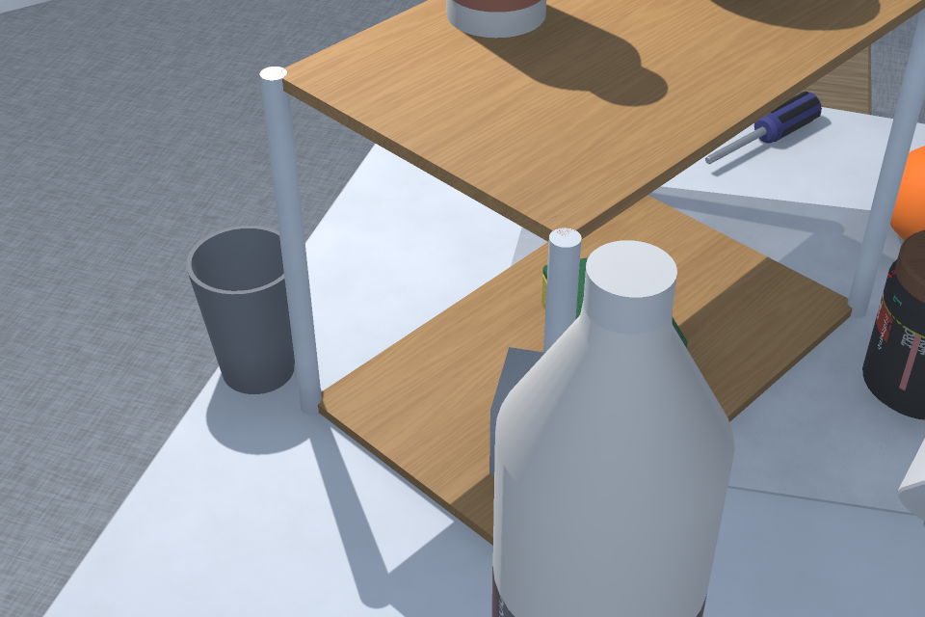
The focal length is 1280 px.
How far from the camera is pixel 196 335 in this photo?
225.9 cm

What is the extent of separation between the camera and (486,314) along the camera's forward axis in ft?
2.841

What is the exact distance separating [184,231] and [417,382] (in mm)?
1756

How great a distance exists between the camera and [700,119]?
62.0 centimetres

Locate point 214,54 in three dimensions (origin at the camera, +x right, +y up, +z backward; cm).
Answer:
(-58.1, 59.4, -300.4)

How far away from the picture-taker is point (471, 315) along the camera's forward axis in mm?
865

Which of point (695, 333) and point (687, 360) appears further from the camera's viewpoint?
point (695, 333)

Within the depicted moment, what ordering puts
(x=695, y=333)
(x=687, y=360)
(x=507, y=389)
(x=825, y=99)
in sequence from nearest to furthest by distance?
(x=687, y=360), (x=507, y=389), (x=695, y=333), (x=825, y=99)

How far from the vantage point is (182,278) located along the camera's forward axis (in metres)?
2.379

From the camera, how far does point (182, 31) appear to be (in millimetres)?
3089

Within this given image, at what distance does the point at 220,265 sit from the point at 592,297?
434mm

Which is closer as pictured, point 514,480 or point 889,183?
point 514,480

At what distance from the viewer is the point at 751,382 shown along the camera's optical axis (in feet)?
2.675

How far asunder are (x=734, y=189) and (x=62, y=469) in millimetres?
1372

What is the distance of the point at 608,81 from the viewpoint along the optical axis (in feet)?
2.121

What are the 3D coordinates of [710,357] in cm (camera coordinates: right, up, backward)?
(16.1, -3.2, -83.3)

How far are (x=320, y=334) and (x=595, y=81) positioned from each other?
0.304m
